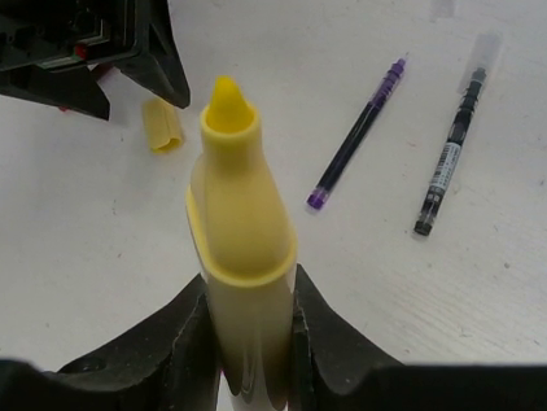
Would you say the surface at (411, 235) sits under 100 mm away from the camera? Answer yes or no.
No.
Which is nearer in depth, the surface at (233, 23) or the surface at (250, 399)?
The closer one is the surface at (250, 399).
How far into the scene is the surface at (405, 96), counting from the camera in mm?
330 mm or so.
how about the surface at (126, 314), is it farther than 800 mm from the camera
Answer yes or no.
No.
